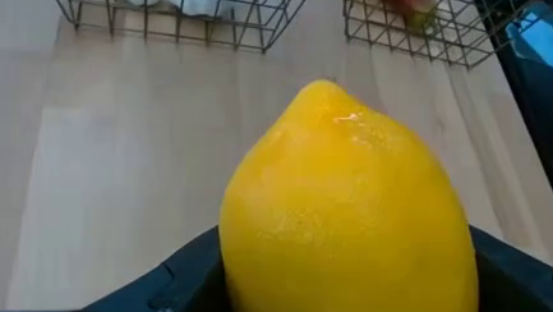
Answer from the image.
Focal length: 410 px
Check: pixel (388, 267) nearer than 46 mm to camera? no
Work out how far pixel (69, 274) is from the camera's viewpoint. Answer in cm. 25.1 cm
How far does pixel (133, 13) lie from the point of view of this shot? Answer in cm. 35.3 cm
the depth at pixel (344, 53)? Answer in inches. 15.9 in
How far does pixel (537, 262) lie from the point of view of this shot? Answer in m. 0.073 m
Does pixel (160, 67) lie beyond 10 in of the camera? yes
